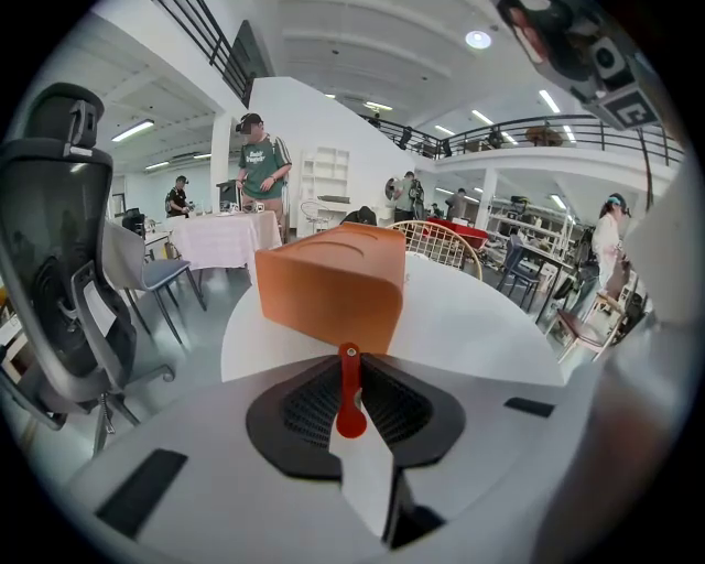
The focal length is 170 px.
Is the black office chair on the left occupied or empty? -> The black office chair is empty.
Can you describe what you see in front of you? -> I see a bright, open workshop with an orange object on a round white table ahead of my gripper, and chairs, other tables and several people in the background.
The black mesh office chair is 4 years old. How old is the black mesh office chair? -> The black mesh office chair is 4 years old.
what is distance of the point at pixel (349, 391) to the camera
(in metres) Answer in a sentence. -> From the viewpoint of this photo, the point at pixel (349, 391) is 0.095 m away.
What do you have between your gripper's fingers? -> There is a red piece with a white, blade-like part between my black gripper fingers.
